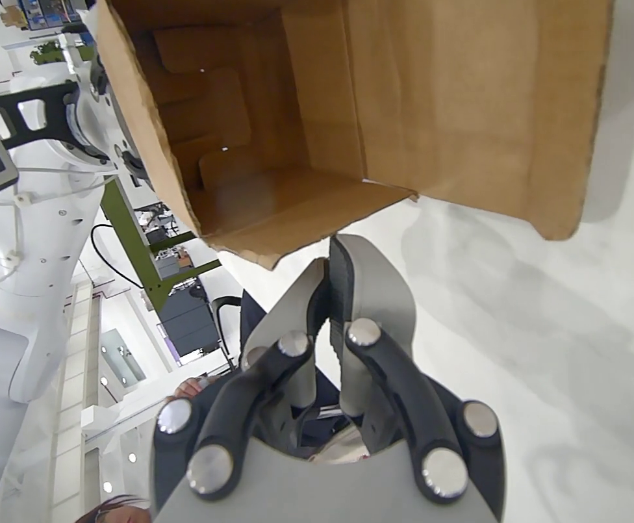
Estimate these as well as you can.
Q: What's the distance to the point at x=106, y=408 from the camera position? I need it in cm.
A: 485.6
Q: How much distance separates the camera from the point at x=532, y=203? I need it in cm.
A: 8.2
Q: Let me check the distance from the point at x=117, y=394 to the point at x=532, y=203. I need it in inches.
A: 264.6
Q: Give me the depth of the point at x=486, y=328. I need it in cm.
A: 11.7
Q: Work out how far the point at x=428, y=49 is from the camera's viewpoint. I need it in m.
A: 0.089
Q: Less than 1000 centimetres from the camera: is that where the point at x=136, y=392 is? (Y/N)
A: Y
